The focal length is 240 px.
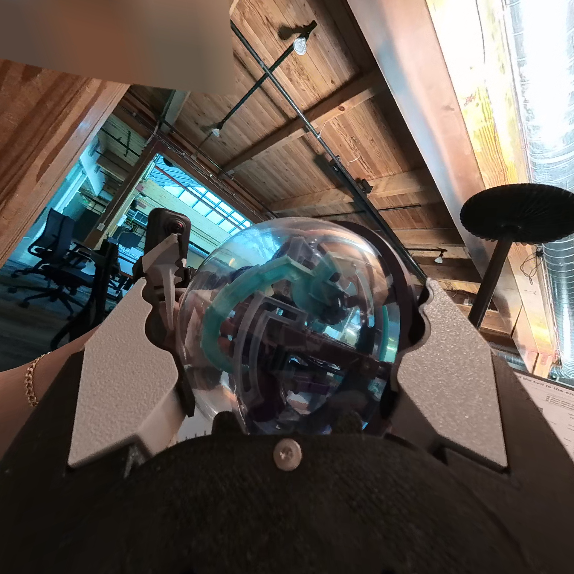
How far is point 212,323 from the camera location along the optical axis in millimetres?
126

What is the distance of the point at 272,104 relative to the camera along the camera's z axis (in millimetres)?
3137

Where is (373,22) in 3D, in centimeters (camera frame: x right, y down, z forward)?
(45.9, -141.0, 128.2)

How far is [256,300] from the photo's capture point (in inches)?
4.87

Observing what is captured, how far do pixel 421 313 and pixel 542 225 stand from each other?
1397 millimetres

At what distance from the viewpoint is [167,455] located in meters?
0.049

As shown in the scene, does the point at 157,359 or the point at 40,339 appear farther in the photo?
the point at 40,339

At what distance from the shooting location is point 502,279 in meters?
3.210

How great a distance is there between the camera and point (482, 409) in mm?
62

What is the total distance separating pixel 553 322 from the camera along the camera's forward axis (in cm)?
368.4

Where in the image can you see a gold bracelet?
(31,385)

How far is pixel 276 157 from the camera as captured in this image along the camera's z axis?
13.433ft

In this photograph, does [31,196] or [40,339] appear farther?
[40,339]

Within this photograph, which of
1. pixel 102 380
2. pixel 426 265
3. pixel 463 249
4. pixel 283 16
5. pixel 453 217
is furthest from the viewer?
pixel 426 265

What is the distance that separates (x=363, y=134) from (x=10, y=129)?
10.653 ft

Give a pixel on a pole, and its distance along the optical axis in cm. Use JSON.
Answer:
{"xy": [494, 280], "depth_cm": 100.9}

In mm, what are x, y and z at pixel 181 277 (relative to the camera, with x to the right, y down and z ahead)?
(-95, -8, 217)

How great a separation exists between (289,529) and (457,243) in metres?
4.329

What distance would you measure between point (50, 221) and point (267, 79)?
3.196m
